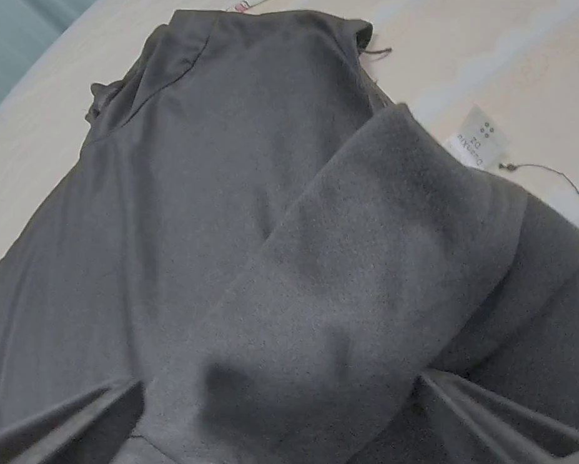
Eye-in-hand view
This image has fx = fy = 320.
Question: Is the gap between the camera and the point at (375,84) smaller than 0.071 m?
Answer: no

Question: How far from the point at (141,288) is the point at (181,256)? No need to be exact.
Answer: 0.03 m

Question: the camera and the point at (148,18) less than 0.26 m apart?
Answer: no

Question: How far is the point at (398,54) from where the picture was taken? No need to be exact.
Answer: 0.16 m

